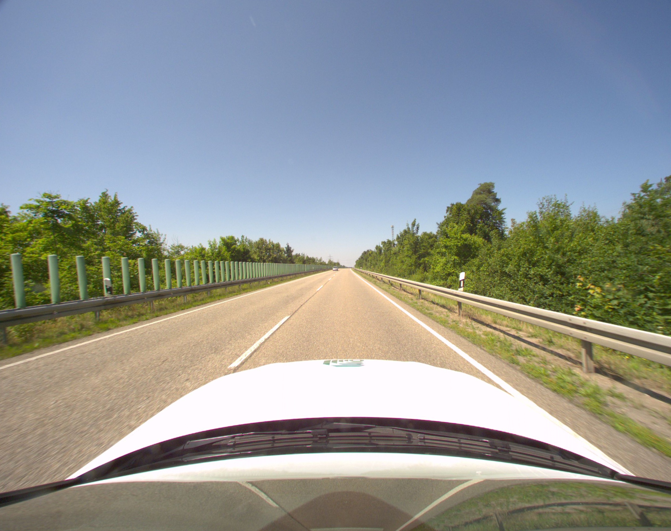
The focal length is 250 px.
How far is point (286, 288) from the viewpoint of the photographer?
17.8 meters

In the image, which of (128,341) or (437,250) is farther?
(437,250)

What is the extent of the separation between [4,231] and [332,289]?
57.3 feet

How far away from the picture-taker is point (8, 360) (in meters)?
4.27

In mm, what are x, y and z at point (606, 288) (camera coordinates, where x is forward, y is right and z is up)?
(6763, 7188, -663)

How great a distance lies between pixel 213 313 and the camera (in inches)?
333

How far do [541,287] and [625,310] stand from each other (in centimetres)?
260

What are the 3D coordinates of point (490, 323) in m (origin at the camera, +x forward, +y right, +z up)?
(6.59, 3.94, -1.54)

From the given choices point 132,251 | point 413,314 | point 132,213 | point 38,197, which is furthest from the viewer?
point 132,213

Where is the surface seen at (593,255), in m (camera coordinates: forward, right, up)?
(9.18, 9.26, 0.30)

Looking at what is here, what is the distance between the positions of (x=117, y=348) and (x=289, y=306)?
5.30 m

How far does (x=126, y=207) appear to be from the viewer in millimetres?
21189

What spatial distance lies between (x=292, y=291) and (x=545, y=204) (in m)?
14.0

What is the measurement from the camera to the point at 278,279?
2715 cm

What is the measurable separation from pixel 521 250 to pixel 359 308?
667cm

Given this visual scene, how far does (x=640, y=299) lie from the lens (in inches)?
236

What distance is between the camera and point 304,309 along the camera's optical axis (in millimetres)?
8793

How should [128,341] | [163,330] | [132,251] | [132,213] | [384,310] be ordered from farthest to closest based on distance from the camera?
[132,213], [132,251], [384,310], [163,330], [128,341]

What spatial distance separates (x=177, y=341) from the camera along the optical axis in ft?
17.3

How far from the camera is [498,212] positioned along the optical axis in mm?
51352

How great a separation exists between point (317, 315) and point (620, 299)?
782 centimetres

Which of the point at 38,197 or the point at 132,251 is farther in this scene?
the point at 132,251
